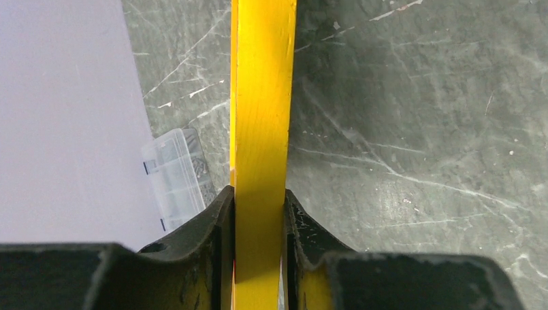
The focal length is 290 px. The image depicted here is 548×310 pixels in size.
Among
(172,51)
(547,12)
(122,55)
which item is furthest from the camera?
(122,55)

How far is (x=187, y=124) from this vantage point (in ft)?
1.751

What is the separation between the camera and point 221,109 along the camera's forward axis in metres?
0.470

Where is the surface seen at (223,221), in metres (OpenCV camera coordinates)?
(-0.017, 0.023, 0.099)

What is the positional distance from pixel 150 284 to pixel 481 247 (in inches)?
12.74

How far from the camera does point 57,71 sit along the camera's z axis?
20.02 inches

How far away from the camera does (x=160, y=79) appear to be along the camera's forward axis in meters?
0.563

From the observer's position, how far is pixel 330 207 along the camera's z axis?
37.5 centimetres

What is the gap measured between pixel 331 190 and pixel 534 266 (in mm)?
201

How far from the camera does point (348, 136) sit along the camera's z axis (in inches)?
13.45

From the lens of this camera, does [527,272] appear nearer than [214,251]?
No

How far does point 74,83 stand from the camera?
0.527 metres

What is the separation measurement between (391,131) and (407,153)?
0.028 m

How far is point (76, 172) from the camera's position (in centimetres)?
51.4

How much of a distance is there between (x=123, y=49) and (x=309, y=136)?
45.9cm

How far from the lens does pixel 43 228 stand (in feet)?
1.543

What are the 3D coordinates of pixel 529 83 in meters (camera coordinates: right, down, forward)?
(0.205, -0.058, 0.235)

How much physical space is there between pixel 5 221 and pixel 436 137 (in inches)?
23.51

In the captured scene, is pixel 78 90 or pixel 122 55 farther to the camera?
pixel 122 55

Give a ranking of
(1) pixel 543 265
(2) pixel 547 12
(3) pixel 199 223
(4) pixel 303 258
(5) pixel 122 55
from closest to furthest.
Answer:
(4) pixel 303 258, (3) pixel 199 223, (2) pixel 547 12, (1) pixel 543 265, (5) pixel 122 55

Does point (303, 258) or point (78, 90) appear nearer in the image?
point (303, 258)

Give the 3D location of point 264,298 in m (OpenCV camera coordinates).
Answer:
(-0.004, 0.065, 0.131)

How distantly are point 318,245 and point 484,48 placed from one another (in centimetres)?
26.3
